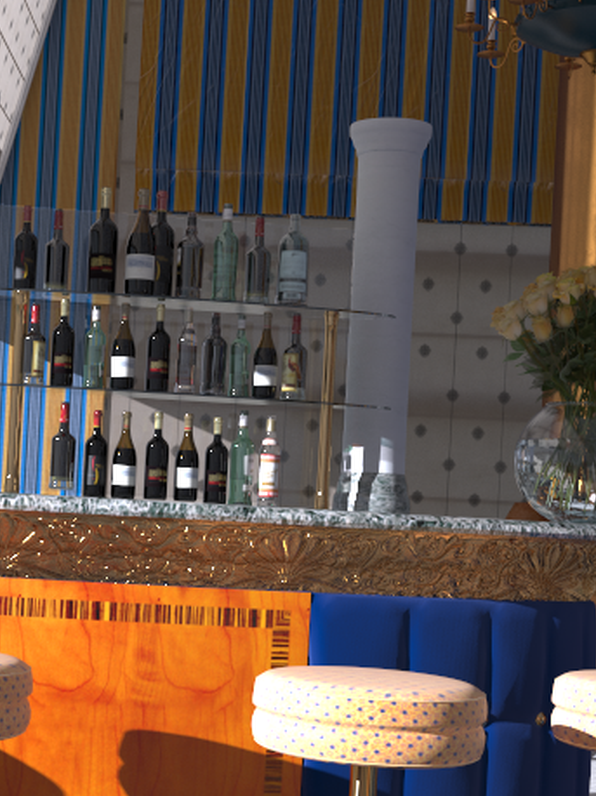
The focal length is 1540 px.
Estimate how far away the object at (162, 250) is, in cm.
428.3
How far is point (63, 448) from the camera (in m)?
4.223
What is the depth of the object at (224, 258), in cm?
425.9
